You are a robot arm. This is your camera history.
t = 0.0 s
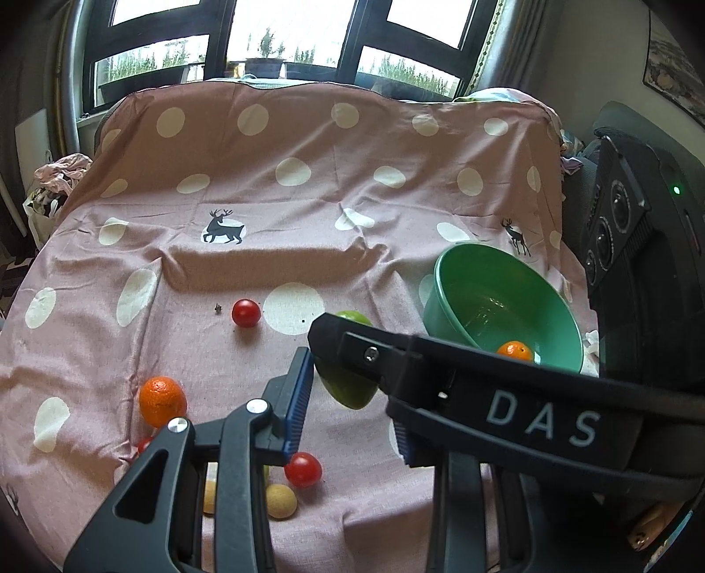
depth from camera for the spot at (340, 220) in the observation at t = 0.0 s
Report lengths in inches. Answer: 15.9 inches
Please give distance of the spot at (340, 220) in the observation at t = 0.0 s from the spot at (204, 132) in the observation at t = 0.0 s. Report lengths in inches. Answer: 14.0 inches
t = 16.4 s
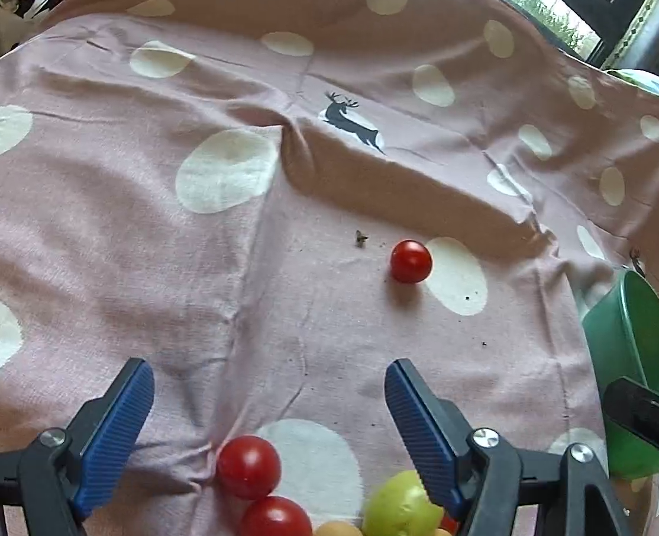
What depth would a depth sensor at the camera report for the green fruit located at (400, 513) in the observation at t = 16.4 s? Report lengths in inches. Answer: 4.9 inches
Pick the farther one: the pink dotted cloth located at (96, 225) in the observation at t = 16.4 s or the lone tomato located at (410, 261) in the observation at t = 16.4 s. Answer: the lone tomato
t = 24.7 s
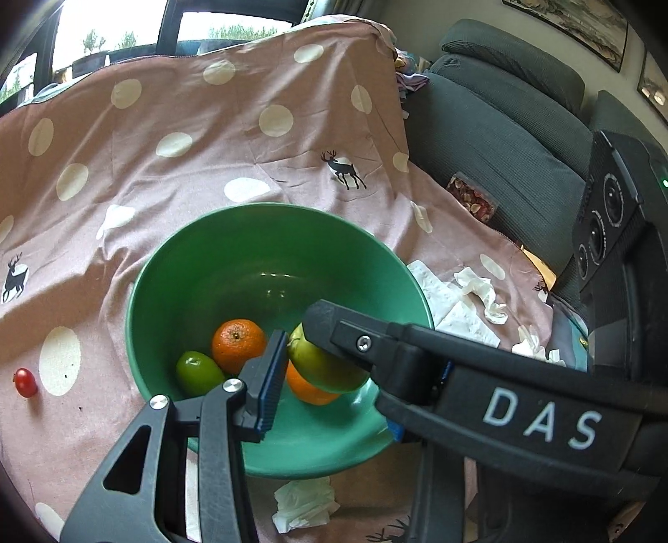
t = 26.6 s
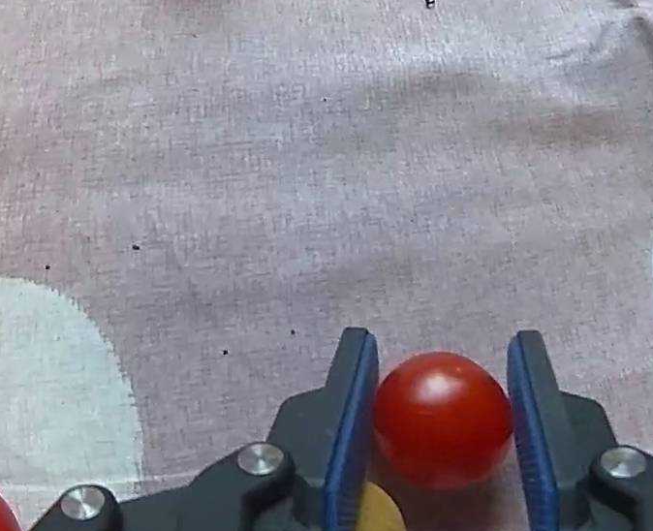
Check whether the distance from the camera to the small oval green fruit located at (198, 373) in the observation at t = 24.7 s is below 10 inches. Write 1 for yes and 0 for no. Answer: 1
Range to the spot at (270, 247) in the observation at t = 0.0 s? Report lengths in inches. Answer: 11.8 inches
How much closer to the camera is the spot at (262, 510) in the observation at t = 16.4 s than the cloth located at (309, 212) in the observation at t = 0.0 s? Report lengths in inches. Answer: 11.8 inches
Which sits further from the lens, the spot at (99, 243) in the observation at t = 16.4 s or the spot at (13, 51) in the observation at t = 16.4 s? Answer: the spot at (13, 51) in the observation at t = 16.4 s
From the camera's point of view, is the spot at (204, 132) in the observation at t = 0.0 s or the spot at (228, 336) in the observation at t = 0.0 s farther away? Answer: the spot at (204, 132) in the observation at t = 0.0 s
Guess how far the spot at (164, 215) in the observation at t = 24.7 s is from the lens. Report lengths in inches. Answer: 10.4 inches
